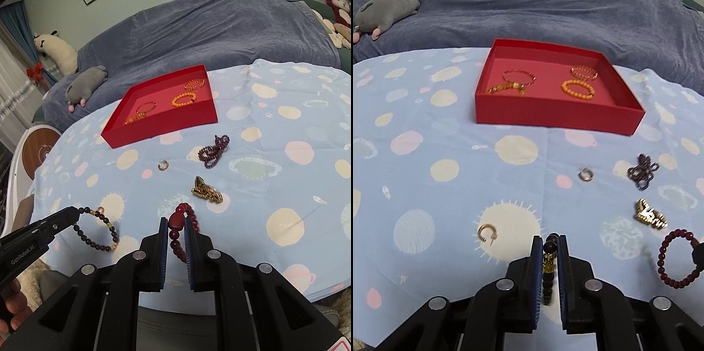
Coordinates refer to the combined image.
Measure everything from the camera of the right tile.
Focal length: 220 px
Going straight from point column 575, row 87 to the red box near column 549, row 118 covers 14.9 cm.
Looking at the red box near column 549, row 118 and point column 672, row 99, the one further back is point column 672, row 99.
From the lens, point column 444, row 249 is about 18.9 cm away.
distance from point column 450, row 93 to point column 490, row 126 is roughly 11.7 cm
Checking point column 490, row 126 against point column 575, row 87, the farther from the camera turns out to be point column 575, row 87.
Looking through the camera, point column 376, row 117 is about 29.5 cm away.
